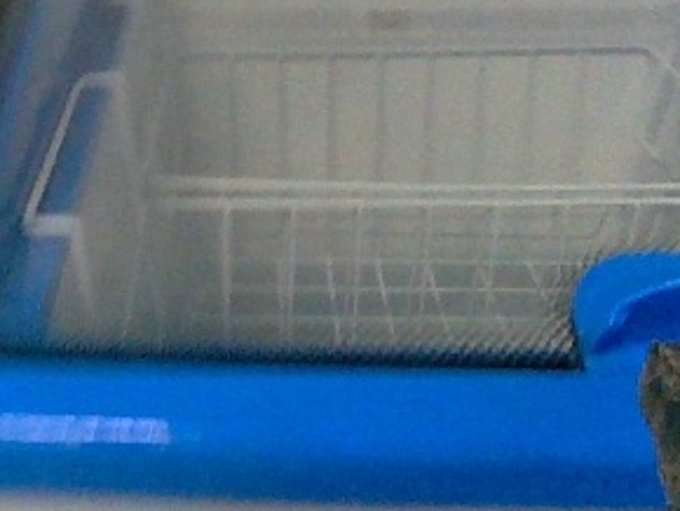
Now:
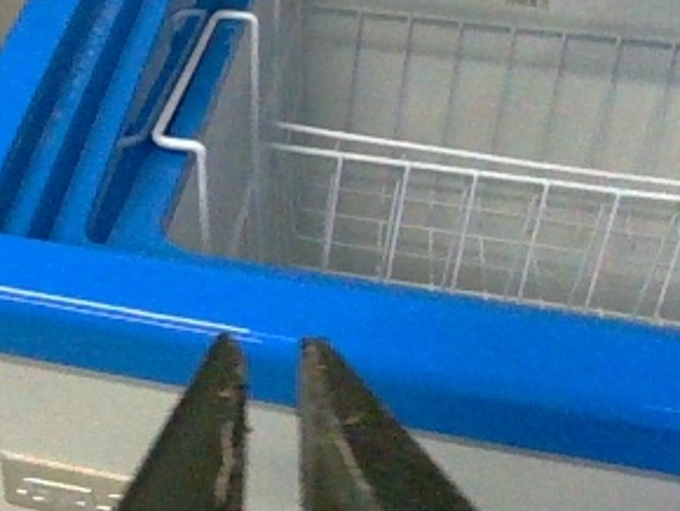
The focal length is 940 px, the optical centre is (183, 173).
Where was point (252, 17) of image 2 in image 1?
[117, 78]
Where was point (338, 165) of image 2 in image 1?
[227, 215]
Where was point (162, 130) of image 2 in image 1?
[35, 208]
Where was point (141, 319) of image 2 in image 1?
[30, 423]
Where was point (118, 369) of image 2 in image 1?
[13, 477]
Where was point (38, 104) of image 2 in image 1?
out of view
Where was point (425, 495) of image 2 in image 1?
on the gripper
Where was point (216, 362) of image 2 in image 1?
on the gripper
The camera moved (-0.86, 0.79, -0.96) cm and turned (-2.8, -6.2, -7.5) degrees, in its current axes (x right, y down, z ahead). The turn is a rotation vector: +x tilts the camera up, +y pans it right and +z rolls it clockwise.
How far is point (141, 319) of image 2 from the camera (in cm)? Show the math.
Match in image 1: (30, 423)
Lens distortion: small
Corrected for the turn = (30, 423) rotated by (2.8, 6.2, 7.5) degrees = (106, 357)
Disparity in y = 357 - 319 = 38 px
Pixels from centre = 357 - 173 = 184 px
Depth = (focal length * move down - pixels from centre * move ahead) / disparity = (940 * 0.79 - 184 * (-0.96)) / 38 = (742.6 - (-176.64)) / 38 = 919.24 / 38 = 24.2 cm
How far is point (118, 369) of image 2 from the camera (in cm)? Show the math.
Match in image 1: (13, 477)
Lens distortion: small
Corrected for the turn = (13, 477) rotated by (2.8, 6.2, 7.5) degrees = (84, 405)
Disparity in y = 405 - 369 = 36 px
Pixels from centre = 405 - 173 = 232 px
Depth = (focal length * move down - pixels from centre * move ahead) / disparity = (940 * 0.79 - 232 * (-0.96)) / 36 = (742.6 - (-222.72)) / 36 = 965.32 / 36 = 26.8 cm
